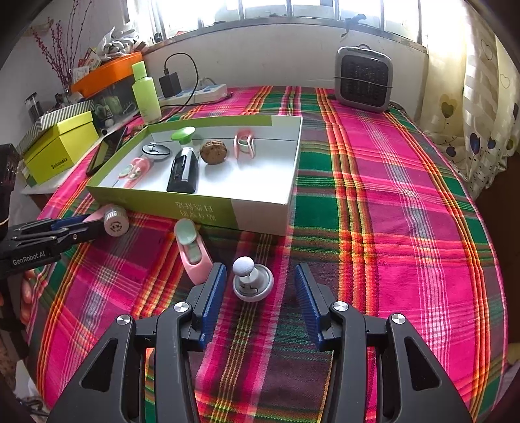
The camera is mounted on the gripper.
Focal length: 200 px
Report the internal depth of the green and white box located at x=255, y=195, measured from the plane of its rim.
0.03 meters
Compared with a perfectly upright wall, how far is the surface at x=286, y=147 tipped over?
88°
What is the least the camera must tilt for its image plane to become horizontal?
42°
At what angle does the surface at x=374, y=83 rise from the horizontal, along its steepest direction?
83°
